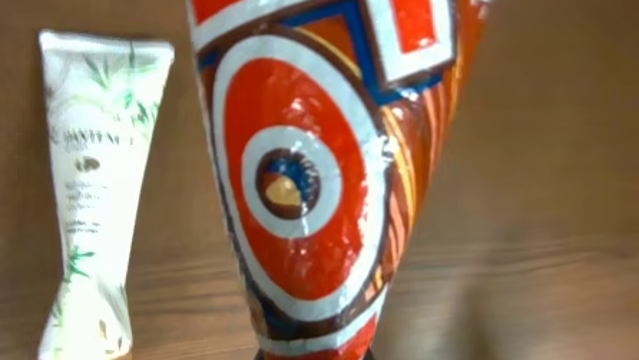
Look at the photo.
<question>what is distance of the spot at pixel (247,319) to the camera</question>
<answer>32.3 centimeters.</answer>
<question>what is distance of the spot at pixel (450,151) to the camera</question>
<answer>38.0 centimeters.</answer>
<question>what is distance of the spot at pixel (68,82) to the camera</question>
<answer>26.1 centimeters.</answer>
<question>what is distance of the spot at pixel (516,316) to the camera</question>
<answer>40.2 centimeters.</answer>
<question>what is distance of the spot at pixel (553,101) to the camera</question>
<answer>41.8 centimeters.</answer>
